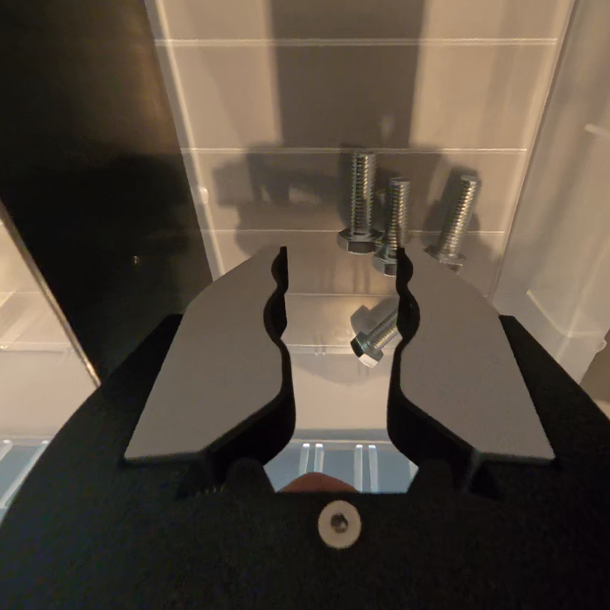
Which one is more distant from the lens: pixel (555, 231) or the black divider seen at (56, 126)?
Farther: pixel (555, 231)
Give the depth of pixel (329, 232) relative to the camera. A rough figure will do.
That's 155 mm.
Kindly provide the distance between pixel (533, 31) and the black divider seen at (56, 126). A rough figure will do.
Roughly 136 mm in a straight line.
